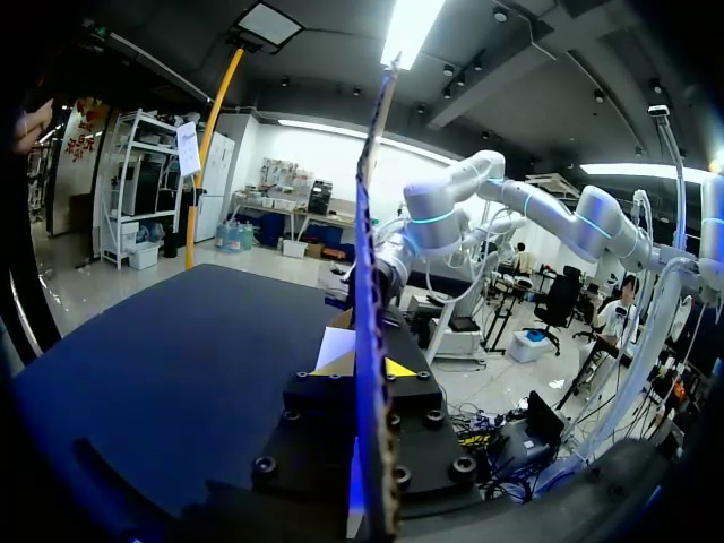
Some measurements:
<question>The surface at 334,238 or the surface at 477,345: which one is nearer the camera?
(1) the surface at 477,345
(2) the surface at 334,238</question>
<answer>(1) the surface at 477,345</answer>
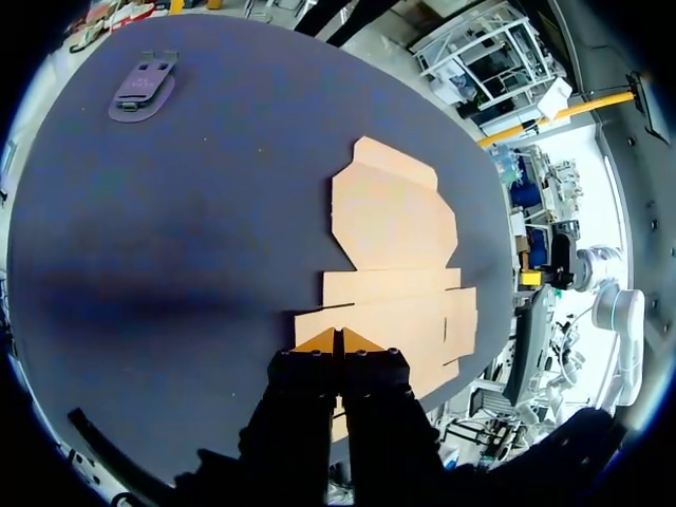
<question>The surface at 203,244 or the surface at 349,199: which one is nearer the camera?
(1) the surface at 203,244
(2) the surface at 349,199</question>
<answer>(1) the surface at 203,244</answer>
